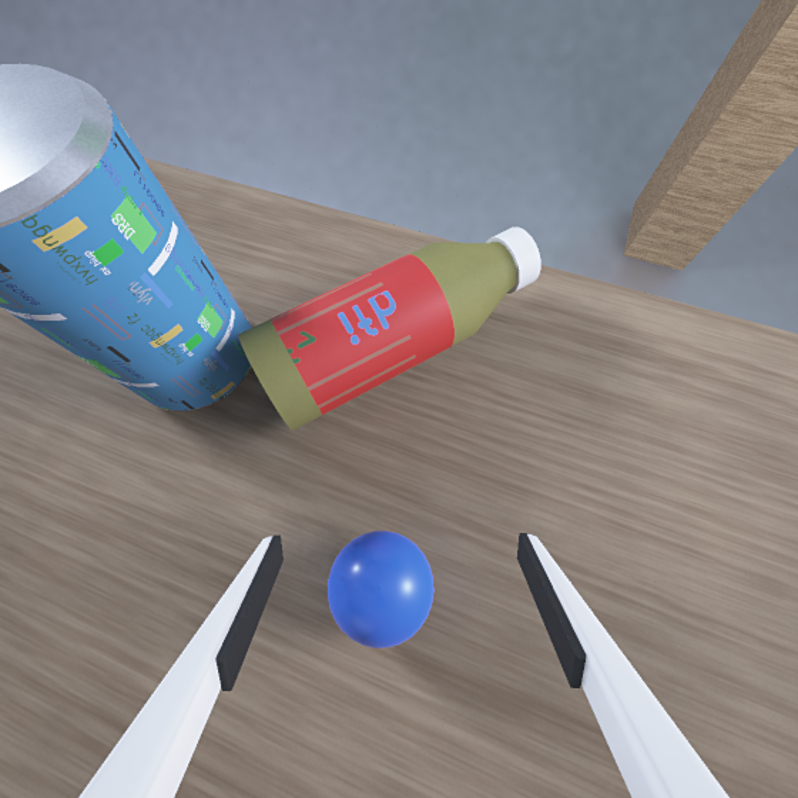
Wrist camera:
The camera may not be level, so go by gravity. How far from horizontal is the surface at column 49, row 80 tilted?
~0 deg
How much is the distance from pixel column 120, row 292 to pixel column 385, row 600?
~13.2 centimeters
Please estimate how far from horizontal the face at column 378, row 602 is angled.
~11 deg
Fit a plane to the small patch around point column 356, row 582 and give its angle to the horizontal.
~22 deg
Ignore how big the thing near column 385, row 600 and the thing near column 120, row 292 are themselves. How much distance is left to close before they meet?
~9.9 centimeters
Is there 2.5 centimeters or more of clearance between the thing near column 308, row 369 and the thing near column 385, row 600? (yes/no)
yes
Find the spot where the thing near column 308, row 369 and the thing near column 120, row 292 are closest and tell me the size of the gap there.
~0.5 centimeters
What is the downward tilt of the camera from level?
~67 deg
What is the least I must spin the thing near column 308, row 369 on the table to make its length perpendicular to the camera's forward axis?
~30 deg
